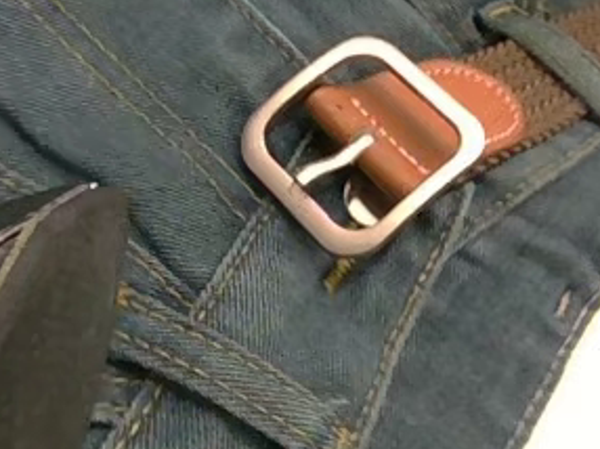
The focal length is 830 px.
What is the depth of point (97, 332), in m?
0.094
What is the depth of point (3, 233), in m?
0.076
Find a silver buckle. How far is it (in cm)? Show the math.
Pixel: (288, 187)
Edges: (287, 206), (429, 78)
Span in pixels = sqrt((429 - 287)^2 + (206 - 78)^2) = 191 px
Real span: about 4.2 cm
Distance from the camera = focal length * real span / span in pixels = 830 * 4.2 / 191 = 18.3 cm
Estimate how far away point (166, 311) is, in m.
0.149
